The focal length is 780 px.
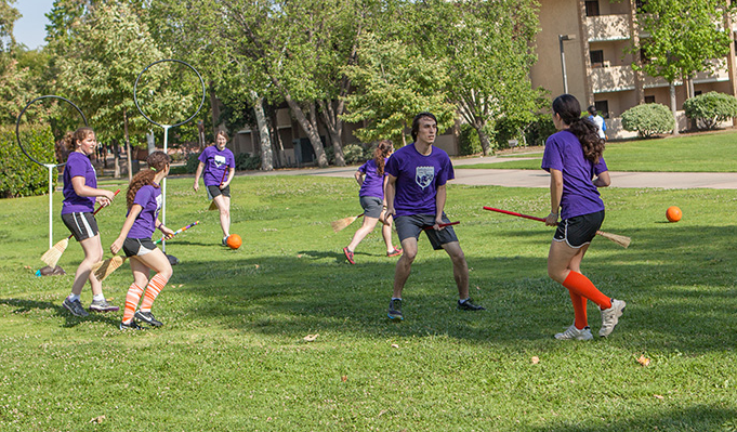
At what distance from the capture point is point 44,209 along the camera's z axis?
24.7 meters

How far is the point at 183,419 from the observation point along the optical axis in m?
4.94

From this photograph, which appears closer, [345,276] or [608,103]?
[345,276]

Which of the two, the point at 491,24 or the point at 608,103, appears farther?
the point at 608,103

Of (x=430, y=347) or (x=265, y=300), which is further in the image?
(x=265, y=300)

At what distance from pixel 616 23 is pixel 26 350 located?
48529 mm

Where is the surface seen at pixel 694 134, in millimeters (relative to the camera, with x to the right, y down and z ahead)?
(18602, -4636, 44247)

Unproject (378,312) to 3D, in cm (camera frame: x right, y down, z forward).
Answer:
(10, 95, 769)

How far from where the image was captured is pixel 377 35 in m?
43.4

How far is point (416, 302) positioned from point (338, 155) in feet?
131

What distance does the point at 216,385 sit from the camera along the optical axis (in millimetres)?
5605

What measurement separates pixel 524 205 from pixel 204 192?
1396cm

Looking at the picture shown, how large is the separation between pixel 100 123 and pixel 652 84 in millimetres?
34386

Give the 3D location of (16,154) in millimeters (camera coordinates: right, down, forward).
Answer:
(-13751, -2413, 30359)

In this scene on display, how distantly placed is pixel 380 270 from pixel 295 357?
4447 millimetres

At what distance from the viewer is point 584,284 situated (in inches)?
239

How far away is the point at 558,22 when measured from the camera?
4972cm

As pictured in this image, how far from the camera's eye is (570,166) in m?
5.91

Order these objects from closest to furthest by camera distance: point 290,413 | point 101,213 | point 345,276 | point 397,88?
1. point 290,413
2. point 345,276
3. point 101,213
4. point 397,88

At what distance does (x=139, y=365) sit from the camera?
245 inches

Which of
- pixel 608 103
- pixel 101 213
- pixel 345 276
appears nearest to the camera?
pixel 345 276

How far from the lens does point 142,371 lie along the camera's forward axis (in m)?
6.04

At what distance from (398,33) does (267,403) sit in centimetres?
4048
